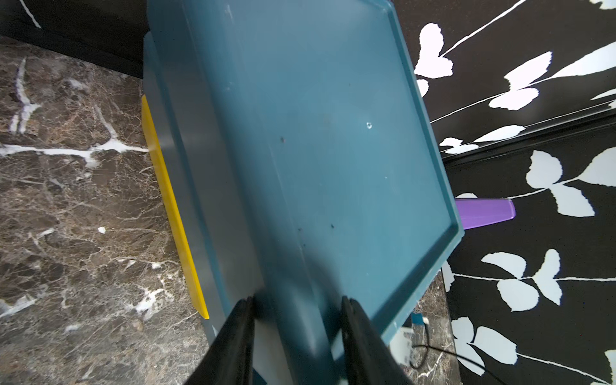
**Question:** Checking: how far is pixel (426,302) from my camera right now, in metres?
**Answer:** ~0.547 metres.

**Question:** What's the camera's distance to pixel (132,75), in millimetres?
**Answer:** ~260 millimetres.

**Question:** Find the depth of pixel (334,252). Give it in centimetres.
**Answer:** ~10.1 centimetres.

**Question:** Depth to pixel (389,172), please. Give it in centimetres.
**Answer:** ~14.6 centimetres.

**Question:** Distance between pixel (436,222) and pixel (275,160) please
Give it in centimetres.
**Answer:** ~15.0 centimetres.

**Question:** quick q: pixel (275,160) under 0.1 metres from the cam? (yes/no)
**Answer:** Yes.

